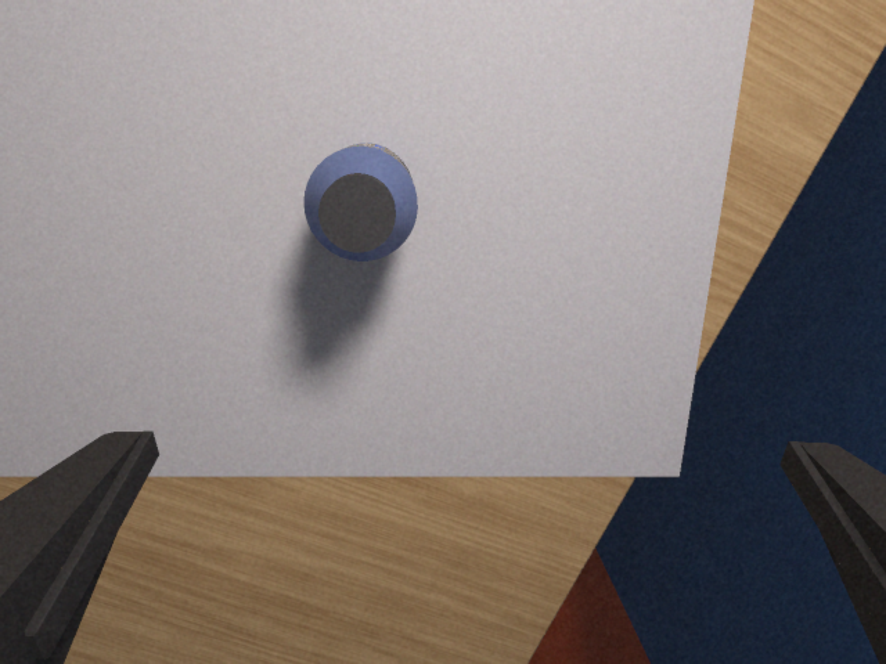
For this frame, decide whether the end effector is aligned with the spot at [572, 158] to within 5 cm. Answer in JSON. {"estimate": false}
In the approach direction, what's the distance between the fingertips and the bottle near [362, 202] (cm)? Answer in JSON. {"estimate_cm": 17.4}
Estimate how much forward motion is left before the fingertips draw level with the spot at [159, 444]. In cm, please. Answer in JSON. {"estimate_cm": 22.7}
